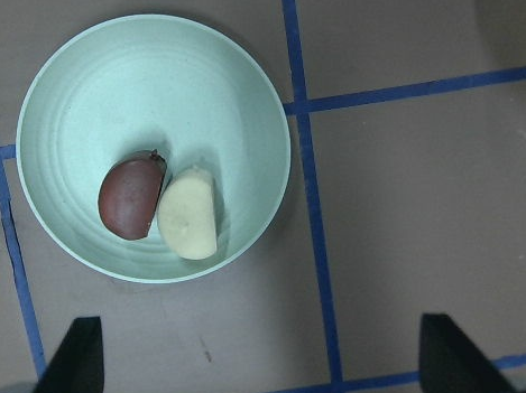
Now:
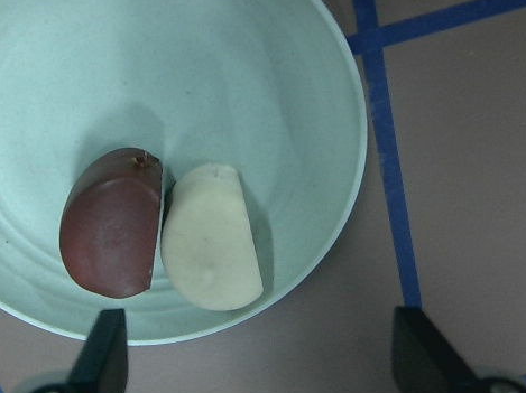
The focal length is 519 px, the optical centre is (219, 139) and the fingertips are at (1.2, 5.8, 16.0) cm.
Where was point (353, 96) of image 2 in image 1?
[284, 134]
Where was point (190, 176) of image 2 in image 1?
[182, 173]
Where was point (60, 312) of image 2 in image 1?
[87, 252]
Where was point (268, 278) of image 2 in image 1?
[223, 249]
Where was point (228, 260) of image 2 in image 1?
[197, 222]
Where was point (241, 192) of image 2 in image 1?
[212, 184]
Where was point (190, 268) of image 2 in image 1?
[173, 224]
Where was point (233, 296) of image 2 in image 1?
[197, 249]
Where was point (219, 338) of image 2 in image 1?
[184, 287]
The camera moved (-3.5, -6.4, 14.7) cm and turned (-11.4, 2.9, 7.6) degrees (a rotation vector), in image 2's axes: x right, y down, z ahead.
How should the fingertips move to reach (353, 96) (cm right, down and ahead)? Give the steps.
In image 1: (284, 134)
Lens distortion: small
Corrected for the turn = (284, 134) rotated by (11.4, -2.9, -7.6) degrees = (250, 23)
Parallax in x = 250 - 353 = -103 px
Pixels from centre = 250 - 219 = 31 px
Depth = (focal length * move right - pixels from centre * move ahead) / parallax = (519 * (-3.5) - 31 * 14.7) / (-103) = (-1816.5 - 455.7) / (-103) = -2272.2 / (-103) = 22.1 cm
Right of the camera = (x - centre x) * depth / focal length = (353 - 219) * 22.1 / 519 = 5.7 cm
Down from the camera = (y - centre y) * depth / focal length = (96 - 139) * 22.1 / 519 = -1.8 cm
From the fingertips = (right, down, depth) - fingertips = (5.7, -1.8, 22.1) - (1.2, 5.8, 16.0) = (4.5, -7.6, 6.1) cm
Between the fingers? no
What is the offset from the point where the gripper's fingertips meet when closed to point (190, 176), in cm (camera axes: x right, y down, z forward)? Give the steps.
In image 1: (182, 173)
Lens distortion: small
Corrected for the turn = (182, 173) rotated by (11.4, -2.9, -7.6) degrees = (153, 76)
Parallax in y = 76 - 176 = -100 px
Pixels from centre = 76 - 139 = -63 px
Depth = (focal length * move down - pixels from centre * move ahead) / parallax = (519 * (-6.4) - (-63) * 14.7) / (-100) = (-3321.6 - (-926.1)) / (-100) = -2395.5 / (-100) = 24.0 cm
Right of the camera = (x - centre x) * depth / focal length = (190 - 219) * 24.0 / 519 = -1.3 cm
Down from the camera = (y - centre y) * depth / focal length = (176 - 139) * 24.0 / 519 = 1.7 cm
From the fingertips = (right, down, depth) - fingertips = (-1.3, 1.7, 24.0) - (1.2, 5.8, 16.0) = (-2.5, -4.1, 8.0) cm
Between the fingers? no
